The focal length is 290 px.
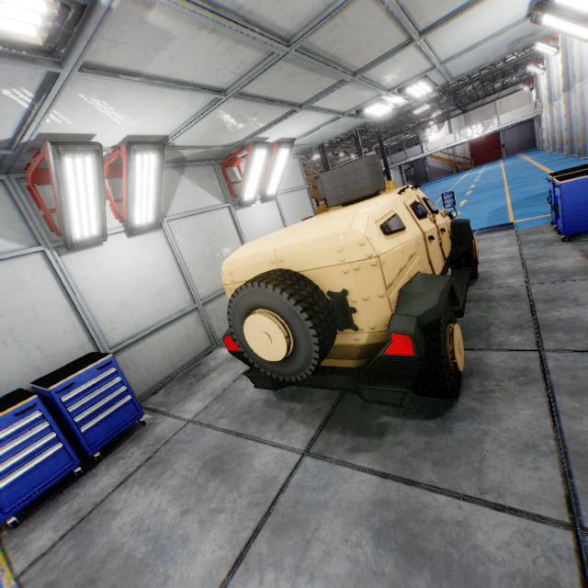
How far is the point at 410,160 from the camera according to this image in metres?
39.9

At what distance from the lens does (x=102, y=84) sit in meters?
2.99

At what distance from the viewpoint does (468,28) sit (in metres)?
4.59

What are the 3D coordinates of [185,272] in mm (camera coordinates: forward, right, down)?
(6211, -2300, -456)

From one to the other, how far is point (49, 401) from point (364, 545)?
4.12 meters

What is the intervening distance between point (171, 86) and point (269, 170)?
466cm

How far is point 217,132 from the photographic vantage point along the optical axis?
5.48 m

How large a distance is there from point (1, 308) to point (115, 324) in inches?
57.1

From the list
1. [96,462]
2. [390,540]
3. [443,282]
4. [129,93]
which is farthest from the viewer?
[96,462]

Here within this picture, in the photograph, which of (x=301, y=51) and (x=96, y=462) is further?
(x=96, y=462)

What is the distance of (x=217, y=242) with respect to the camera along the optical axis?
704 centimetres

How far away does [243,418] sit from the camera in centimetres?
384

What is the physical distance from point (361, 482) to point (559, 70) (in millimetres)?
31832

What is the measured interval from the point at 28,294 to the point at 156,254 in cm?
209

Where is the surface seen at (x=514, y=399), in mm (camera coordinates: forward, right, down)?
(2785, 2085, 997)

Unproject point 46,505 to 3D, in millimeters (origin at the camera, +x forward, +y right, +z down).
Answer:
(3459, -2913, 2492)

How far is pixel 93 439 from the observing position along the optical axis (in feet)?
13.0

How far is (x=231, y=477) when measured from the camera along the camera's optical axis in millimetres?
2984

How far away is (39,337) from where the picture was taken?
4.28 m

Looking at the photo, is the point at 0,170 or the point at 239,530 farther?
the point at 0,170

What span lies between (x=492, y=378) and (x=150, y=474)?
3962 millimetres

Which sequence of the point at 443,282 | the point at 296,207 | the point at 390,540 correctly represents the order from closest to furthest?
1. the point at 390,540
2. the point at 443,282
3. the point at 296,207
